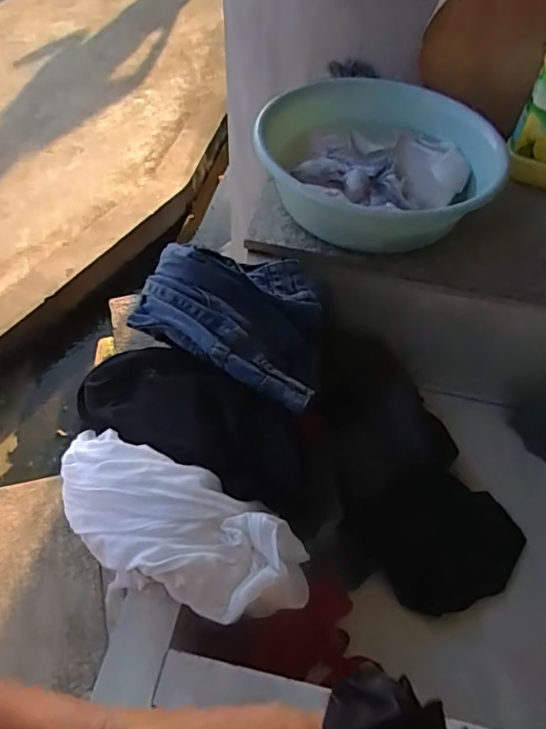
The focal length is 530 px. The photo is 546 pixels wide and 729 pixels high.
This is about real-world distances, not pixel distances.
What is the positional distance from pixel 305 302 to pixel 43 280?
4.510 ft

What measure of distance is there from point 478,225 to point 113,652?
62.6 cm

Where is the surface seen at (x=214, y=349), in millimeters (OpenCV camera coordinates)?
(-51, -13, 459)

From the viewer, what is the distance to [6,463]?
56.61 inches

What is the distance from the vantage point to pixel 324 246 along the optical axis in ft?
2.102

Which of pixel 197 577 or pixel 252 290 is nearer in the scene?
pixel 197 577

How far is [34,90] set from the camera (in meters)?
2.453

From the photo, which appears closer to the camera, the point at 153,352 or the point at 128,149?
the point at 153,352

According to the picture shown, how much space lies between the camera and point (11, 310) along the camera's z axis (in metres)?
1.610

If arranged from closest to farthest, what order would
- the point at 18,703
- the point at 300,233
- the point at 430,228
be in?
1. the point at 18,703
2. the point at 430,228
3. the point at 300,233

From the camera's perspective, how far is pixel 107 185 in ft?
6.956

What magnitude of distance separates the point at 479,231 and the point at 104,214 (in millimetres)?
1559

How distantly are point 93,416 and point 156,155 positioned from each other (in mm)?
1908

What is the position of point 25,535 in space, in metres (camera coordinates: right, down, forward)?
(-0.553, 0.380, 1.187)

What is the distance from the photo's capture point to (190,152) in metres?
2.104

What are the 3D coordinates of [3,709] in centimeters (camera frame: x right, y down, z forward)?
(-12.2, 15.7, 24.2)

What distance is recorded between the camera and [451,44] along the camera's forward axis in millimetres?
706

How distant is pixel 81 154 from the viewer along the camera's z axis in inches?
84.61

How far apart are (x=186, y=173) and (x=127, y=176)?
258 mm

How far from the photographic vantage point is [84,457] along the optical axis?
433 mm

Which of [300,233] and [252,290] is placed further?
[300,233]

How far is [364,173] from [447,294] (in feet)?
0.592

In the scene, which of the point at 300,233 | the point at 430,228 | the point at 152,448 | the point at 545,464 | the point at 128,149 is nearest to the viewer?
the point at 152,448
